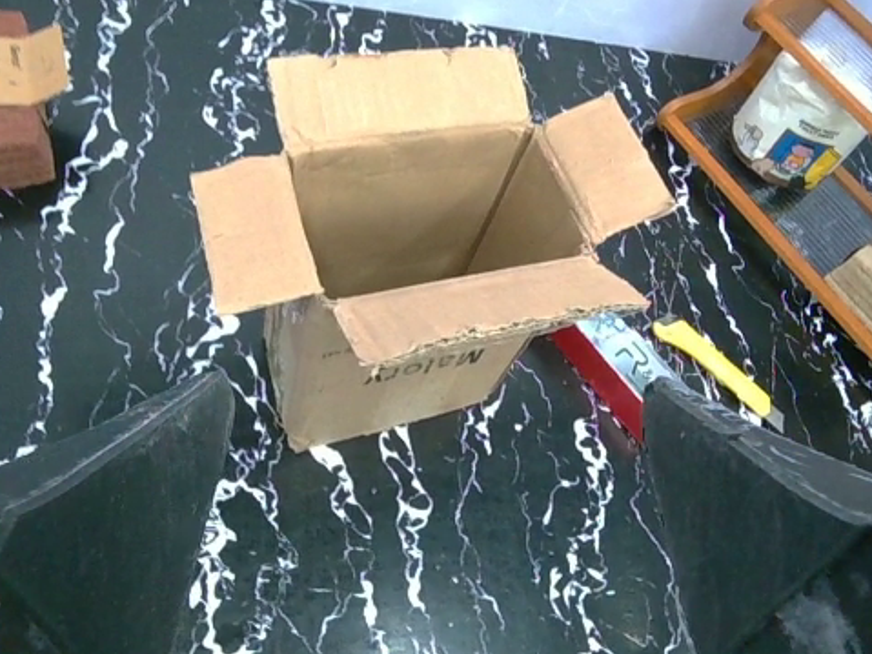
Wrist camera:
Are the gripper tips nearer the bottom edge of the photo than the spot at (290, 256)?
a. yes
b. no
a
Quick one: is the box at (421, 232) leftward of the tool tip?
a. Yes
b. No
a
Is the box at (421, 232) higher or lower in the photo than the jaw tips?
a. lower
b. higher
b
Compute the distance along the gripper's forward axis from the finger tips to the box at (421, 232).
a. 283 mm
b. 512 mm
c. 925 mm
a
